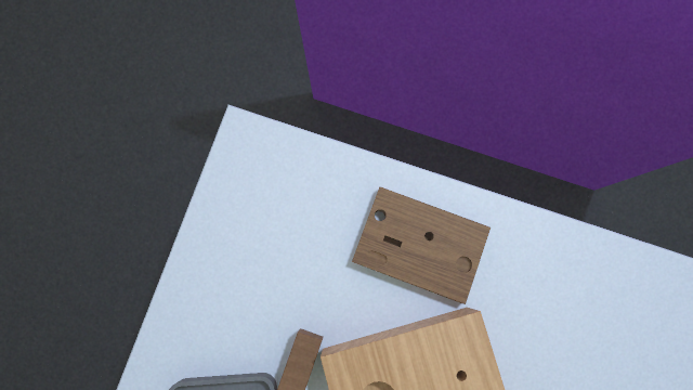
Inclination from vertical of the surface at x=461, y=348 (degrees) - 90°
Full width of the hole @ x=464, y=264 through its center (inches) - 0.8 inches
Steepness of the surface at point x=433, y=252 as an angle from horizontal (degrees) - 0°
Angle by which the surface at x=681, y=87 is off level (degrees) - 90°
